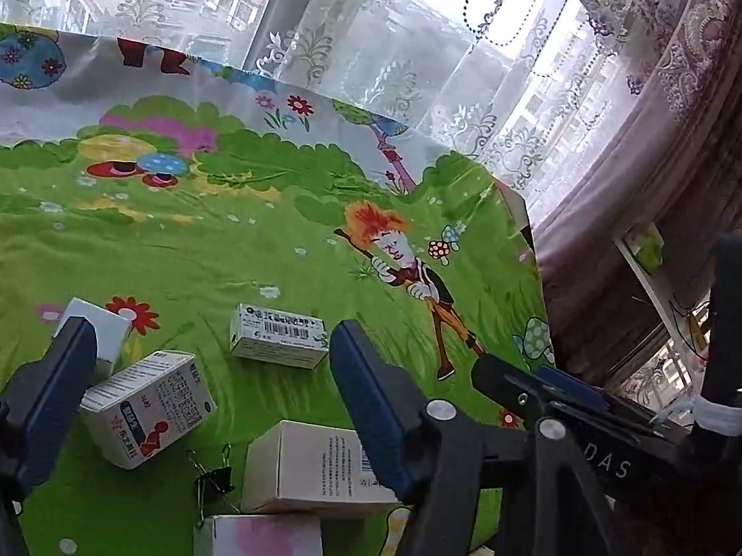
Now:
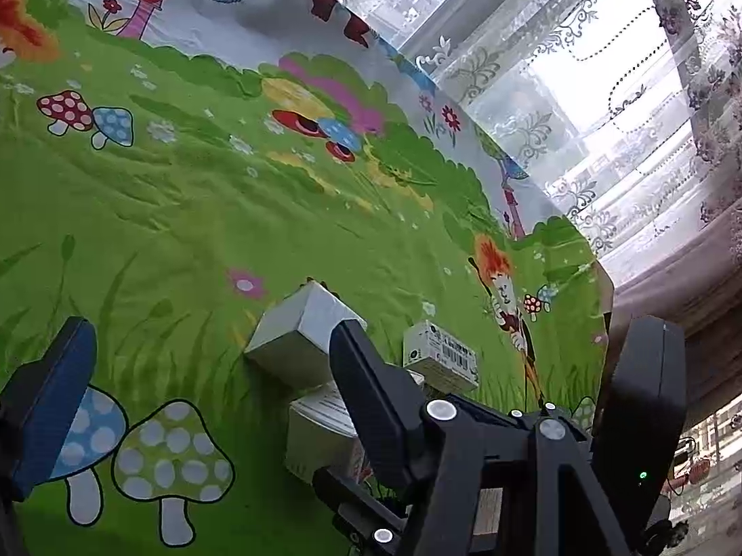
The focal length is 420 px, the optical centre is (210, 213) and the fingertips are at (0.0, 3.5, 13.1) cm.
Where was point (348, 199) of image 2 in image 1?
[163, 219]
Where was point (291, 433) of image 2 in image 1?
[86, 422]
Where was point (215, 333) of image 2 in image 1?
[25, 355]
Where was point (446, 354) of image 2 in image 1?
[271, 330]
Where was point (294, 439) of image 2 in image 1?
[90, 427]
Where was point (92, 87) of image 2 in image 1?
out of view
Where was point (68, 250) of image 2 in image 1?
out of view
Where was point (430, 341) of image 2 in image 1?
[245, 322]
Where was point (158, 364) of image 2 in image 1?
out of view
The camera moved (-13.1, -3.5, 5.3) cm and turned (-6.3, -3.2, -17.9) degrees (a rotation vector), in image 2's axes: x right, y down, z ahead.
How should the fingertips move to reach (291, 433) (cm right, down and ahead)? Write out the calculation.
Match in image 1: (86, 422)
Lens distortion: too large to triangulate
Depth by eye ≈ 18.1 cm
Right of the camera ≈ 3.9 cm
Down from the camera ≈ 10.7 cm
From the fingertips = (right, down, depth) - fingertips = (3.9, 10.7, 18.1) - (0.0, 3.5, 13.1) = (3.9, 7.2, 5.0) cm
Between the fingers? no
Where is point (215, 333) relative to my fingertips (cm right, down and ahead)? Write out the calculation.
Match in image 1: (25, 355)
Lens distortion: too large to triangulate
Depth by eye ≈ 21.0 cm
Right of the camera ≈ 0.3 cm
Down from the camera ≈ 6.2 cm
From the fingertips = (right, down, depth) - fingertips = (0.3, 6.2, 21.0) - (0.0, 3.5, 13.1) = (0.3, 2.7, 7.9) cm
Between the fingers? no
